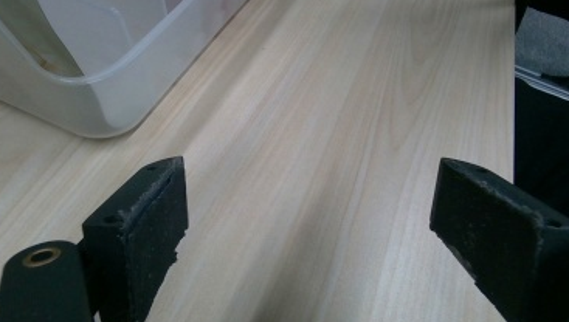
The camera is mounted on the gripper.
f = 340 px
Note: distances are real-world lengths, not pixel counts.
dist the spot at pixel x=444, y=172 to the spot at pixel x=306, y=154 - 10 cm
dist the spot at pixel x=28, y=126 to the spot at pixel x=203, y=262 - 12 cm
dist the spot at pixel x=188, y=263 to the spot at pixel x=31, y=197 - 8 cm
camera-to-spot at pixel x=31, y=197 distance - 15 cm
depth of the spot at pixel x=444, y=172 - 9 cm
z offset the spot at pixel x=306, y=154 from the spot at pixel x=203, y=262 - 4 cm
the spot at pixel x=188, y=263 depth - 15 cm
